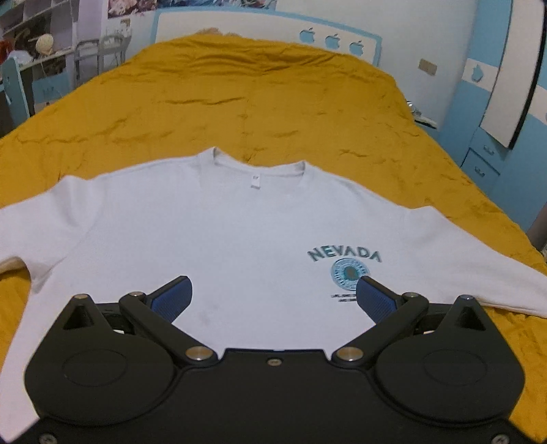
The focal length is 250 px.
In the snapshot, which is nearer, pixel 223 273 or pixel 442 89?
pixel 223 273

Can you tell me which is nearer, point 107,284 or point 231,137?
point 107,284

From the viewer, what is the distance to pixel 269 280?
9.61 inches

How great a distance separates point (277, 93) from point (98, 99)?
64.8 centimetres

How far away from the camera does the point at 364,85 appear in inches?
44.21

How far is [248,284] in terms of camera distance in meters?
0.236

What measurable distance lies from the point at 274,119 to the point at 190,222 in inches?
17.70

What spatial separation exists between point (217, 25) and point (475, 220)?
5.214 ft

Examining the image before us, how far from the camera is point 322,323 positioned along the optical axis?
21.3cm

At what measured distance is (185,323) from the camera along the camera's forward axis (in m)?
0.192

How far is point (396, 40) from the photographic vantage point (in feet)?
4.042

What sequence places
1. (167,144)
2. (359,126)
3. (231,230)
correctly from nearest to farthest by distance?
(231,230)
(167,144)
(359,126)

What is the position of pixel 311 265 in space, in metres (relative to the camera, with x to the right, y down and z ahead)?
(0.041, 0.049, 0.268)

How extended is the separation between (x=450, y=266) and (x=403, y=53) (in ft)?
5.570

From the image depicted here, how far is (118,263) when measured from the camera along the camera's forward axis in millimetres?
221

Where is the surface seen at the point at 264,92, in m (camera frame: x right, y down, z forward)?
(-0.035, -0.479, 0.860)

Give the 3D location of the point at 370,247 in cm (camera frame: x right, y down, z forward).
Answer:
(12.3, 3.4, 30.5)

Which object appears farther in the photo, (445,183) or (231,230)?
(445,183)

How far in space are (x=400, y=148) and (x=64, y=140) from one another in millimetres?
877

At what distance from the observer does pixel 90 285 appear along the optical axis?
0.193 meters

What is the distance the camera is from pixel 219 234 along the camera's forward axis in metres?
0.281

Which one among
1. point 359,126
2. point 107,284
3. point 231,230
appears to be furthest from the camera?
point 359,126

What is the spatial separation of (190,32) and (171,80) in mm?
663
